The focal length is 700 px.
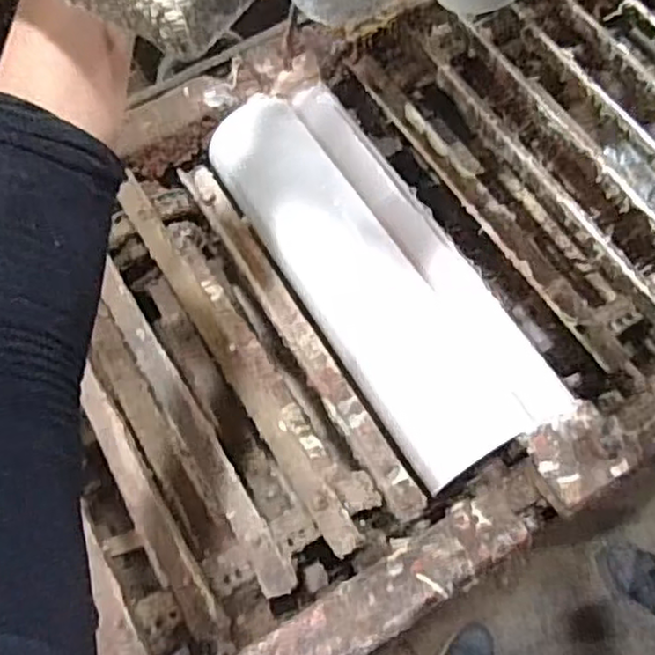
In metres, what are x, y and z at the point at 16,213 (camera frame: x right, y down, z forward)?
(-0.132, -0.048, 0.297)

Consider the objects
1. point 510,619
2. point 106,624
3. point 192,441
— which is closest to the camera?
point 106,624

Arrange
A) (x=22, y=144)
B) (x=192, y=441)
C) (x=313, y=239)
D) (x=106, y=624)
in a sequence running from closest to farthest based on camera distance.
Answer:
(x=22, y=144) < (x=106, y=624) < (x=192, y=441) < (x=313, y=239)

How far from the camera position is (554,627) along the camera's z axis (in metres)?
1.419

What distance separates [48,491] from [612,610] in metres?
1.455

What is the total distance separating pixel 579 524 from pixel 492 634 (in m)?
0.290

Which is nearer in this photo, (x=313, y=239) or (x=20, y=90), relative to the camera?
(x=20, y=90)

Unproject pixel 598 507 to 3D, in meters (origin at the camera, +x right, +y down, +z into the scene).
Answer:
(0.567, 0.377, 1.465)

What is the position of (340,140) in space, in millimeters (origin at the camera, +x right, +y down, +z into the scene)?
(14, -210, 783)

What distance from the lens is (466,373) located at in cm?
67.6

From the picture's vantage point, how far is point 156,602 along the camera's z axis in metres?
0.603

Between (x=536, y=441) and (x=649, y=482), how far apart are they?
103.1 centimetres

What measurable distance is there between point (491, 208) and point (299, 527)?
37.8 cm

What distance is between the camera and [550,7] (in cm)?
86.0

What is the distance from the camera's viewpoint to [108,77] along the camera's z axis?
33.9cm

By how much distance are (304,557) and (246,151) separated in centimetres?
43.3

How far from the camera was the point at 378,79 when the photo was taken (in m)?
0.821

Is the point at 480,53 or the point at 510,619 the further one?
the point at 510,619

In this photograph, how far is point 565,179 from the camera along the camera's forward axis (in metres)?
0.810

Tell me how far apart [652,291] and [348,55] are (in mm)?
437

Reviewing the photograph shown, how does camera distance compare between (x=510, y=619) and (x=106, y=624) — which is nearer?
(x=106, y=624)

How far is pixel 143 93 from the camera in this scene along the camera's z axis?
0.803m

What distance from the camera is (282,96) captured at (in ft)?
2.627
